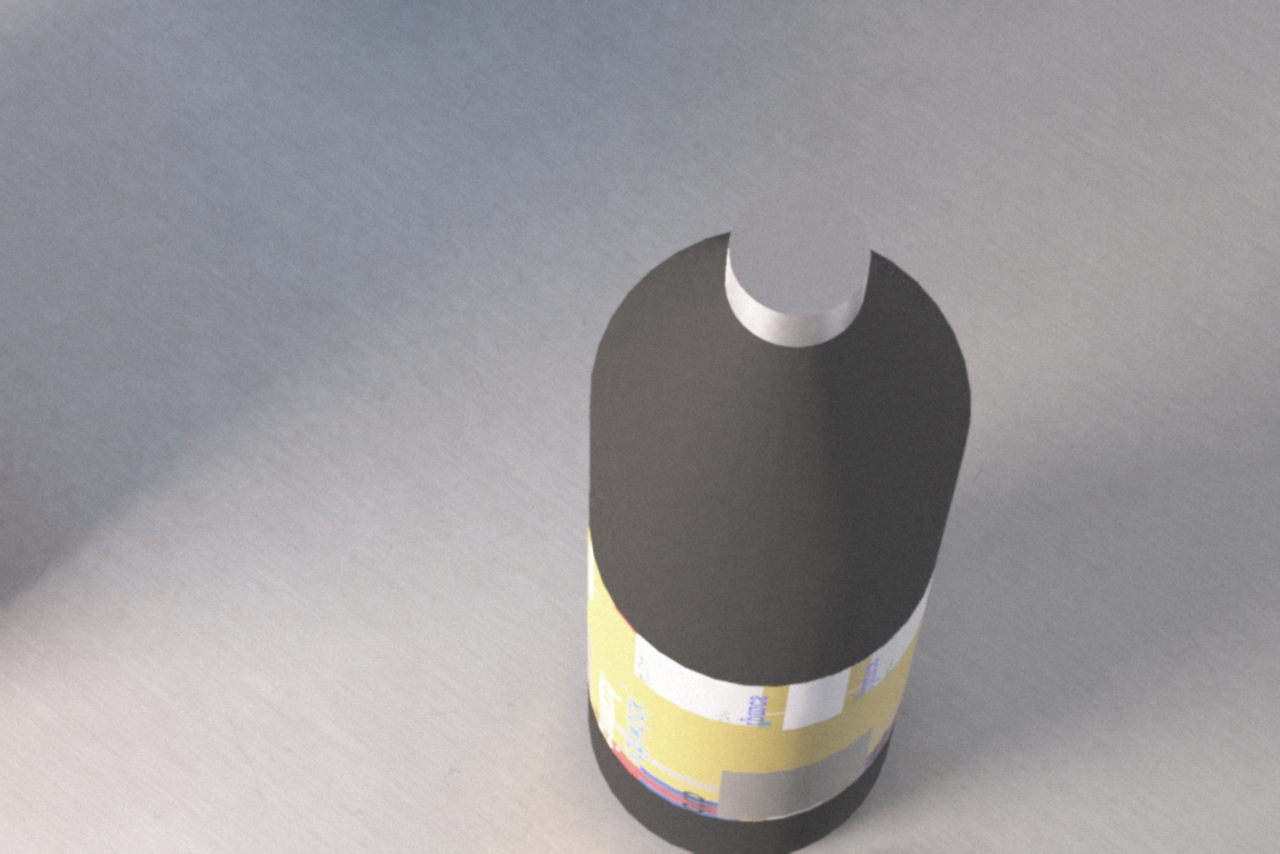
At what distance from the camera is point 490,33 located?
113.4 cm

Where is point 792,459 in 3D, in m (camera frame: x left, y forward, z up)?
(-0.033, 0.795, -0.007)

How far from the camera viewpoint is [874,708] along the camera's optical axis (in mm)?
943

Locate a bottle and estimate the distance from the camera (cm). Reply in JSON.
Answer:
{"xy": [764, 524], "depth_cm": 80.8}

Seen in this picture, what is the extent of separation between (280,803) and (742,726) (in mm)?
178

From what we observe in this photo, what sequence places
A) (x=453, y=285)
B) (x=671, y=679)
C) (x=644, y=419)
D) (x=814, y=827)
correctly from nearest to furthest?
(x=644, y=419) < (x=671, y=679) < (x=814, y=827) < (x=453, y=285)

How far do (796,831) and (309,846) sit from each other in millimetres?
139

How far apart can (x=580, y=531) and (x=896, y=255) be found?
13.2cm

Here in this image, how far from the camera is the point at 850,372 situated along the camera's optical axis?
785 mm

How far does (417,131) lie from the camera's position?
1.120m

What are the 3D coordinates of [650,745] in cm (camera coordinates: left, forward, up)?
(-0.3, 96.3, -8.5)

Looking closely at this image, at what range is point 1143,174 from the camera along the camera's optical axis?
44.02 inches

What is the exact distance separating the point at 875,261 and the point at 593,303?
0.930 ft

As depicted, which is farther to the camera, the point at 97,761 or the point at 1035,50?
the point at 1035,50

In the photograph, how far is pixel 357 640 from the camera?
1056mm

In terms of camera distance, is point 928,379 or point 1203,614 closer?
point 928,379

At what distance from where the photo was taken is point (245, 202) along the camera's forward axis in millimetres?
1110

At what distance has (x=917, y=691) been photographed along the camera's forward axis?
1.052 m
